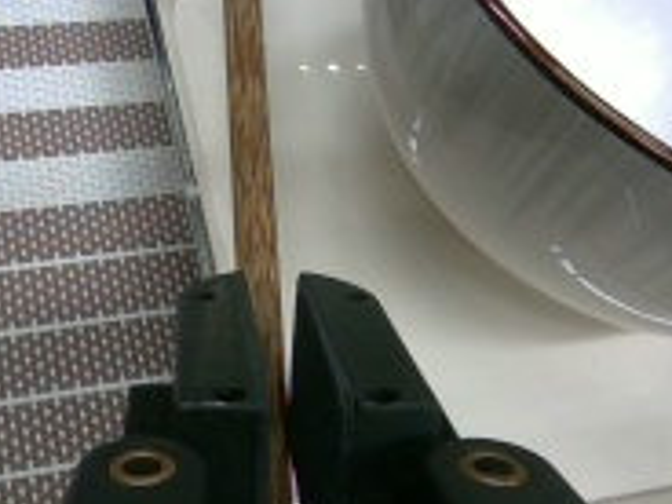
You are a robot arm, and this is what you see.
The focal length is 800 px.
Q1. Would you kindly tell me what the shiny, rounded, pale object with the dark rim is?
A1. It looks like a bowl.

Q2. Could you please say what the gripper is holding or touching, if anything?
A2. A thin brown wooden stick

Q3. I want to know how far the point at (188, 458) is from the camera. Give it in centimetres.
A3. Around 7.1 centimetres.

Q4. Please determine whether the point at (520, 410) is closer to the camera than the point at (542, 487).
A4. No.

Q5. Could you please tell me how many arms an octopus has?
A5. Eight arms

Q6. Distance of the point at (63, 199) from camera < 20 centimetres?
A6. Yes.

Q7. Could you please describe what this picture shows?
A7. A close-up view shows a dark two-fingered gripper around a thin brown wooden stick, with a shiny pale bowl with a brown rim on a white surface and a brown-and-white striped woven material beside it.

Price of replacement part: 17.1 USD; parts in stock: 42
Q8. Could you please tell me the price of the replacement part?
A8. 17.1 USD

